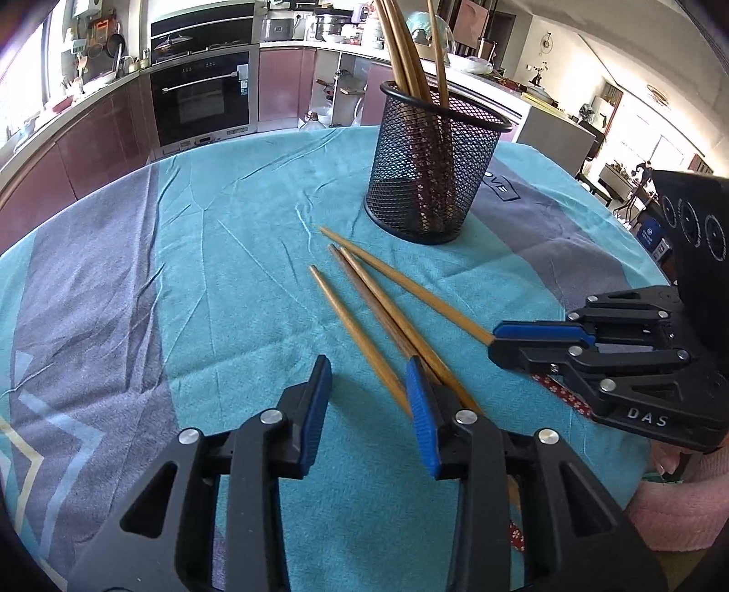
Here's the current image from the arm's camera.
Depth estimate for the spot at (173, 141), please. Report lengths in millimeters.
1572 mm

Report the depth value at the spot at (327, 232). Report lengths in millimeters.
187 mm

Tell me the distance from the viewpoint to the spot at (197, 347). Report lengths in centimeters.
12.1 cm

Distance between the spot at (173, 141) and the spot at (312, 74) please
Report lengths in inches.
47.4 in

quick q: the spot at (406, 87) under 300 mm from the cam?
yes

